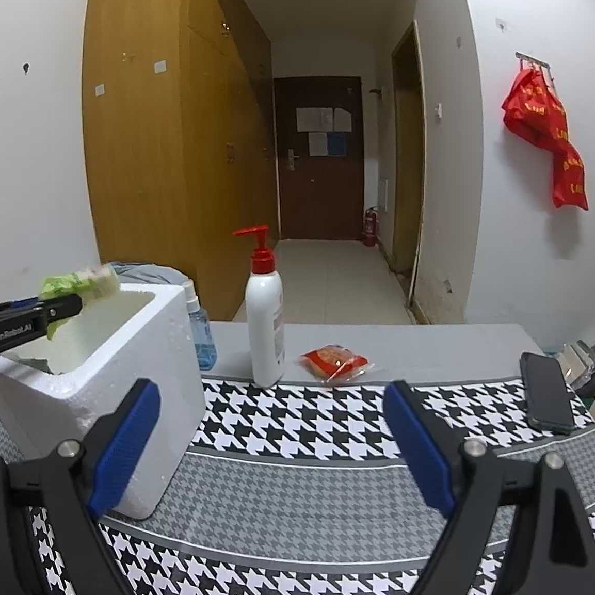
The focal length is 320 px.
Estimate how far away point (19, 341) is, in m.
0.154
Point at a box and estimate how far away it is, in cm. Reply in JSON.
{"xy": [146, 358], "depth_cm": 23.5}
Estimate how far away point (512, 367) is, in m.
0.370
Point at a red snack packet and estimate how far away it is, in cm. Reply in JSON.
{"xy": [334, 360], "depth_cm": 40.4}
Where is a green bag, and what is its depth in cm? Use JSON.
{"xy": [79, 280], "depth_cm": 23.4}
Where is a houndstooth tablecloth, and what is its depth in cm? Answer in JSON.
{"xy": [321, 430], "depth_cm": 32.5}
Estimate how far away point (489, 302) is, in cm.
118.7
